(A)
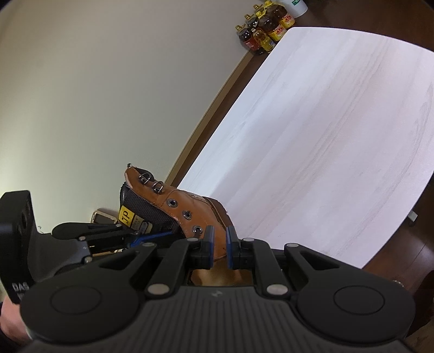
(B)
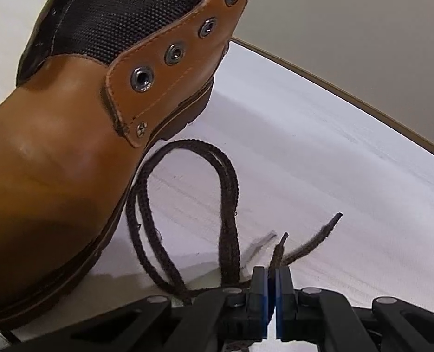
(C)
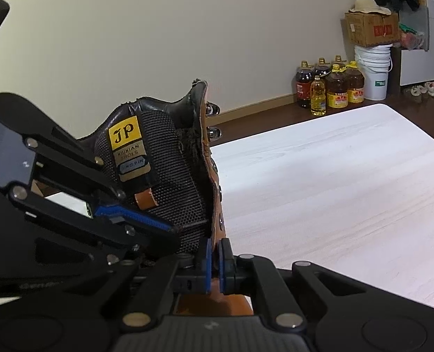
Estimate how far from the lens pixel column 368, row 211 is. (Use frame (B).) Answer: 29.9 cm
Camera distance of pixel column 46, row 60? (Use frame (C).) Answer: 136.7 cm
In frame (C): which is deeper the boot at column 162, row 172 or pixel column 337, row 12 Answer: pixel column 337, row 12
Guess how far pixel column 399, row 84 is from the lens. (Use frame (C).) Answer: 169.3 cm
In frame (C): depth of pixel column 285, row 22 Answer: 157.3 cm
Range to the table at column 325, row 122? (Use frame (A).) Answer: 26.3 cm
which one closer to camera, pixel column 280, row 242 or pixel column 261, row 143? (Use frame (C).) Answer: pixel column 280, row 242
